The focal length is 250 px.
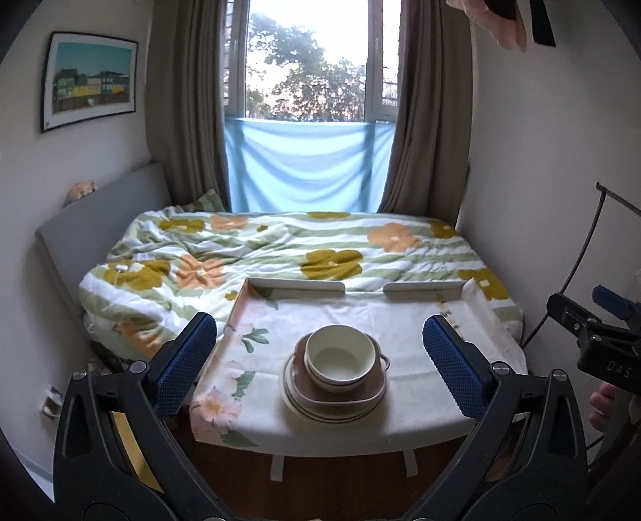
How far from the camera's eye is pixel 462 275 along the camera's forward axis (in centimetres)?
106.1

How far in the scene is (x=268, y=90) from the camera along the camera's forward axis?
4.593 ft

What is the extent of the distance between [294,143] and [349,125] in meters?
0.391

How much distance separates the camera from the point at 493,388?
6.1cm

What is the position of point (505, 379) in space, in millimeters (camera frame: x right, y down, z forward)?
(67, 47, 60)

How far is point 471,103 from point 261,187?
1624mm

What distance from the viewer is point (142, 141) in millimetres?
1175

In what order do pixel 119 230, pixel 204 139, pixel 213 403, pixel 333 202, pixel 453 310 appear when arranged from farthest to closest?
1. pixel 333 202
2. pixel 204 139
3. pixel 119 230
4. pixel 453 310
5. pixel 213 403

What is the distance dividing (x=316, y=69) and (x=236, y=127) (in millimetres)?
668

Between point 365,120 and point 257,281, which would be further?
point 365,120

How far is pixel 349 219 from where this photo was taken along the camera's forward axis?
1.580m

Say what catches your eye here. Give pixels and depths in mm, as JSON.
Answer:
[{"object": "white bowl", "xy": [339, 358], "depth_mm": 420}, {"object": "brown dish", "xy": [373, 391], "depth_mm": 330}, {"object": "bed", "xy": [281, 249], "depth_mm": 1280}, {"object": "table", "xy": [421, 405], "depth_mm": 364}]

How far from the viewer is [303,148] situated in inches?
61.45

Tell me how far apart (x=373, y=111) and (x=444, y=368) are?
5.752 ft

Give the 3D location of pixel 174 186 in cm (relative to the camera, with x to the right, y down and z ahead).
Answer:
(-98.0, -41.2, 144.1)

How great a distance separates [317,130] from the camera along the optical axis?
1.525 meters

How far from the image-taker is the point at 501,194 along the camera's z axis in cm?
112.0

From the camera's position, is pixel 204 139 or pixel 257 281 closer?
pixel 257 281
